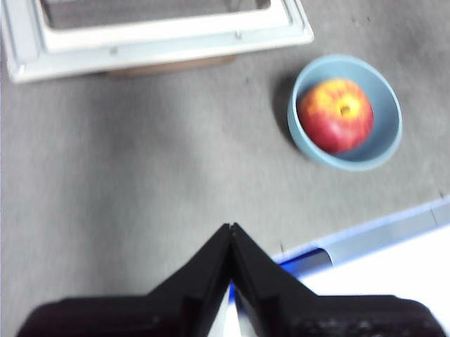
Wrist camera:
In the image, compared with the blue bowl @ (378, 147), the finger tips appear lower.
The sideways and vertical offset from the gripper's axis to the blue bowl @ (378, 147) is 14.9 cm to the right and 2.2 cm down.
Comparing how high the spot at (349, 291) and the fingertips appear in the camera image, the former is lower.
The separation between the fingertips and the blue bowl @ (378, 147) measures 25.5 cm.
